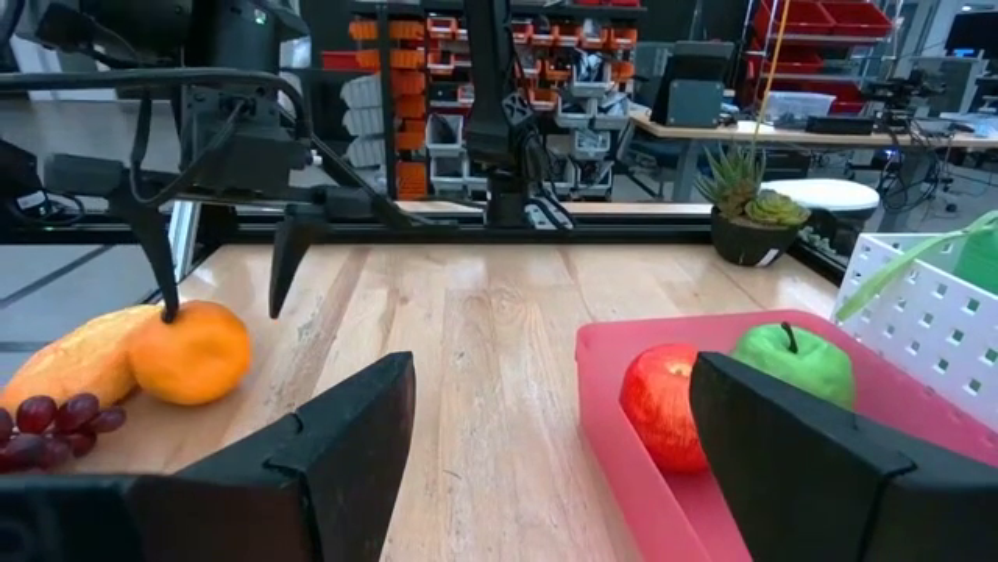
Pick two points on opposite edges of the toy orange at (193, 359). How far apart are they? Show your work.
Physical span: about 6.3 cm
Edge pixels: (173, 324), (217, 400)
Span in pixels = sqrt((217 - 173)^2 + (400 - 324)^2) = 88 px
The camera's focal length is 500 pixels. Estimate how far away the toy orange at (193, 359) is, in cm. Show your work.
Distance = focal length * physical span / span in pixels = 500 * 6.3 / 88 = 35.8 cm
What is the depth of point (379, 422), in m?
0.082
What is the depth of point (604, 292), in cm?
54.5
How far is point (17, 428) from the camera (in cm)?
28.1
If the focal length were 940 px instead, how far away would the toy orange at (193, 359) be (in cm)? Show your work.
Distance = focal length * physical span / span in pixels = 940 * 6.3 / 88 = 67.3 cm
